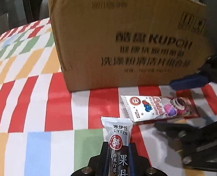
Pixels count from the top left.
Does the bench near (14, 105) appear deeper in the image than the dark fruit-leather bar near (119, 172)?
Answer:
yes
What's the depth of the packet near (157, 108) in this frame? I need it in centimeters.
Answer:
Estimated at 15.8 cm.
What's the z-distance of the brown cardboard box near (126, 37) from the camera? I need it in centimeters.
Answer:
Its depth is about 13.7 cm.
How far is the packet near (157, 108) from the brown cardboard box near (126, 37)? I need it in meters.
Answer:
Straight line: 0.096 m.
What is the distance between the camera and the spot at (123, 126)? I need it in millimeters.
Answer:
Roughly 119 mm.
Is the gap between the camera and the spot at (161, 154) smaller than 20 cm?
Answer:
yes
